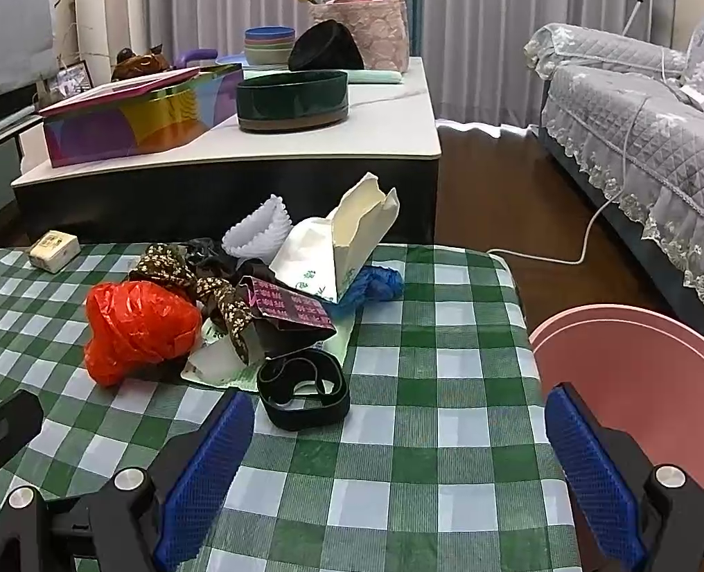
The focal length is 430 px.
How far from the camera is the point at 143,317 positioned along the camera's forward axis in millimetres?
265

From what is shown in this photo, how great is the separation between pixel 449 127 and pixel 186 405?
201.0 cm

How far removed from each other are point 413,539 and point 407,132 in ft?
1.303

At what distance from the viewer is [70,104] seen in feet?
1.367

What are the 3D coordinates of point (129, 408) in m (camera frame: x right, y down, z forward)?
(-0.166, 0.089, 0.275)

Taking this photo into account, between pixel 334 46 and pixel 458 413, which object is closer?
pixel 458 413

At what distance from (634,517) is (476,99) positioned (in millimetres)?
2180

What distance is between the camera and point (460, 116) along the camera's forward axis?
1.987 m

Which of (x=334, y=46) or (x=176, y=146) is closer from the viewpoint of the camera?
(x=176, y=146)

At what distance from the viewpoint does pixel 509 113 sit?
6.313ft

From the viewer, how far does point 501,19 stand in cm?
166.3

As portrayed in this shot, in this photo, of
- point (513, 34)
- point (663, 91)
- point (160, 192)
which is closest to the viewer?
point (160, 192)

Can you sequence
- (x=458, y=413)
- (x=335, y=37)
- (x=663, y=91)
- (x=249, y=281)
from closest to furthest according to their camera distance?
(x=458, y=413), (x=249, y=281), (x=335, y=37), (x=663, y=91)

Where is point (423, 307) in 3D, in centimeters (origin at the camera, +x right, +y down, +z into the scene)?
(6.0, 1.8, 35.4)

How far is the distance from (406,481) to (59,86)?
2014 mm

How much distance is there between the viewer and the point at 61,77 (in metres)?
1.389

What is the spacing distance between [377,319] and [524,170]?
4.592 feet

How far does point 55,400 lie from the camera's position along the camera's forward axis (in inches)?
10.95

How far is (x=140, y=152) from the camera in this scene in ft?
1.481

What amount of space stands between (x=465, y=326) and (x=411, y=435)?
11.3cm

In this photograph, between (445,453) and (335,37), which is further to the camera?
(335,37)

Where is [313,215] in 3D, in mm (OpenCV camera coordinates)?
(-40, -72, 430)

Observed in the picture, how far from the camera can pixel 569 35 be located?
4.289 ft
